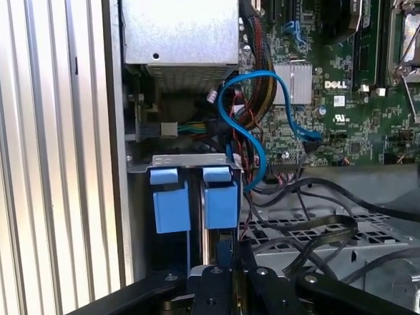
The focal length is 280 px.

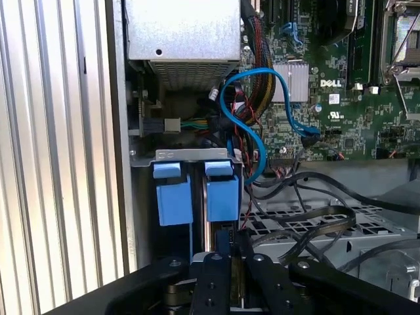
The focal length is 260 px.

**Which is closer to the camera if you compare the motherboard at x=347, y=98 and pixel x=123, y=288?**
Pixel x=123, y=288.

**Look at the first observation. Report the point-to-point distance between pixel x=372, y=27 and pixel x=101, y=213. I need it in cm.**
About 35.0 centimeters.

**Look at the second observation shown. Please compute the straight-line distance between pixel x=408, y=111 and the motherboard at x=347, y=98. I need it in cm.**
About 8.5 centimeters.

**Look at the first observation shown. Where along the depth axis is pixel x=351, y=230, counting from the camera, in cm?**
About 27.7 centimeters.

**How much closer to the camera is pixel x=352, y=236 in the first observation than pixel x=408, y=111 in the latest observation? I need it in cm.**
5.0 centimeters.

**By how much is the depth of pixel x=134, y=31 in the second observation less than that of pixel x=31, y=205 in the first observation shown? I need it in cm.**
16.6 centimeters.

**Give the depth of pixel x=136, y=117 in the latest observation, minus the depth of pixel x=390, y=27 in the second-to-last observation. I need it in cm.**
-15.0 centimeters.

